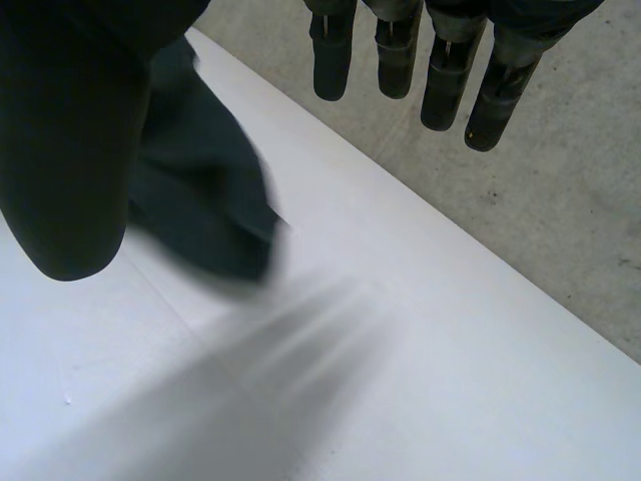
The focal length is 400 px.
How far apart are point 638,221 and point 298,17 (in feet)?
2.184

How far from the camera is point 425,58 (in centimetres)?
64.9

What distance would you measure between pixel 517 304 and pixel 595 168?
0.224m

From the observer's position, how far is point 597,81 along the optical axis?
21.18 inches

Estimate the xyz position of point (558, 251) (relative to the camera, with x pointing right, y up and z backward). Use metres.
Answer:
(0.374, -0.021, -0.606)

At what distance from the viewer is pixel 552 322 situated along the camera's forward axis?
1.874ft

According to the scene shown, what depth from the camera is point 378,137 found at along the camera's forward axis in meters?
0.725

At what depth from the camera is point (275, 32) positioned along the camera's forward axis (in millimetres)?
794

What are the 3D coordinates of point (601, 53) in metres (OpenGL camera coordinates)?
(0.385, 0.249, -0.529)

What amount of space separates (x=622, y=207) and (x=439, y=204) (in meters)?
0.259

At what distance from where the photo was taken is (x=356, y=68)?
2.359 ft

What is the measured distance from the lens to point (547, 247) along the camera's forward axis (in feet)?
2.014

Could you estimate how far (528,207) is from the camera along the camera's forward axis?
0.616 metres

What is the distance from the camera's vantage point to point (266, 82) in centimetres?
80.6

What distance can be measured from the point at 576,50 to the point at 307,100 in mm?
450

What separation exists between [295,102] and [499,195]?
1.372 feet

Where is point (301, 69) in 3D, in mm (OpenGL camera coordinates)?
(-30, 332, -780)

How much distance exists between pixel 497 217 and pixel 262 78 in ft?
1.776
